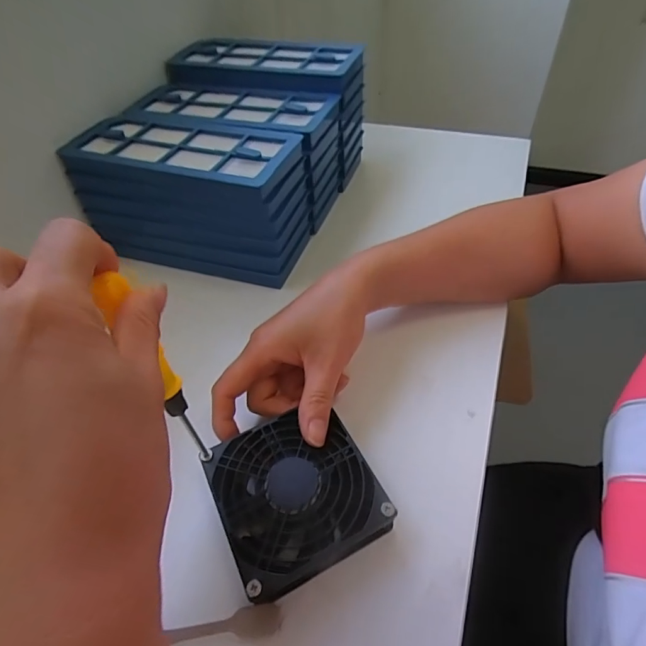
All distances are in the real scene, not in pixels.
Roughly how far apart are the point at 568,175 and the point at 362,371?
2.067 metres

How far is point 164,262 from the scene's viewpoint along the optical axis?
1.445 ft

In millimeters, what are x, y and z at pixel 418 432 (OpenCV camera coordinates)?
(70, 80, 314)

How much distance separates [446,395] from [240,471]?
0.534ft

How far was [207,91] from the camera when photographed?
1.547 ft

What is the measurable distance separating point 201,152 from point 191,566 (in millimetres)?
323

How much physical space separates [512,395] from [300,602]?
305 millimetres

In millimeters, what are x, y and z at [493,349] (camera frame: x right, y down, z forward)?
(138, 21, 347)

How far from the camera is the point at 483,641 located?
15.99 inches

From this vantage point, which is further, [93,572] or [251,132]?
[251,132]

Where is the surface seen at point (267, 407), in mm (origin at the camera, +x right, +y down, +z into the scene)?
(-40, 60, 305)

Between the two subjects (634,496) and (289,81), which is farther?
(289,81)

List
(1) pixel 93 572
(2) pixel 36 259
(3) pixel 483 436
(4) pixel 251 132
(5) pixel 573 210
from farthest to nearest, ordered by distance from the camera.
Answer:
(4) pixel 251 132 → (5) pixel 573 210 → (3) pixel 483 436 → (2) pixel 36 259 → (1) pixel 93 572

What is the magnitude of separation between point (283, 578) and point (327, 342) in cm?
13.9

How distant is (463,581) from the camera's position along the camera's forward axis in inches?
9.67

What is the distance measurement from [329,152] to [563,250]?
10.39 inches

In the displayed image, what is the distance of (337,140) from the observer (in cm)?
47.0

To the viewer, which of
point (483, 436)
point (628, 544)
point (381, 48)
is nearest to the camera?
point (628, 544)

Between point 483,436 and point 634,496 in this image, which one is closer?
point 634,496

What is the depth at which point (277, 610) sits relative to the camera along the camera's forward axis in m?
0.236

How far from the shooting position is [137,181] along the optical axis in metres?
0.371

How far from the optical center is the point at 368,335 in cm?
36.1

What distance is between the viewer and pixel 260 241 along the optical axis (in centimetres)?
37.7
